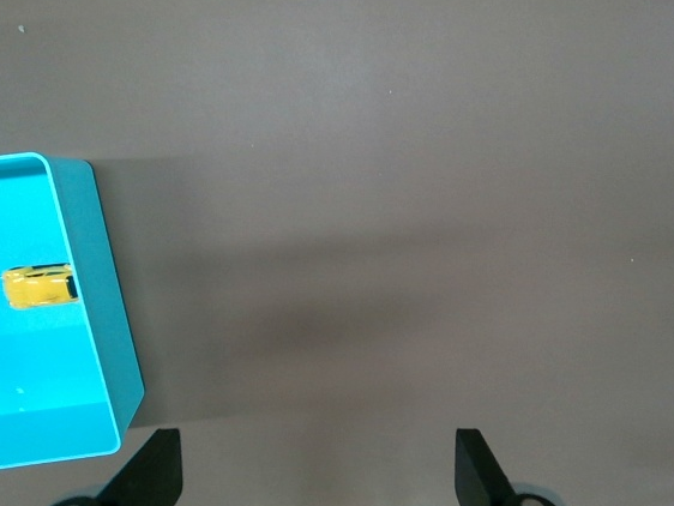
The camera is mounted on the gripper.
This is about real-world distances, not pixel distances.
pixel (x=11, y=311)–pixel (x=648, y=145) distance: 0.80 m
range pixel (x=517, y=476) to pixel (x=227, y=505): 0.41 m
spatial distance pixel (x=22, y=92) to pixel (x=126, y=215): 0.17 m
pixel (x=22, y=92) depth: 0.51 m
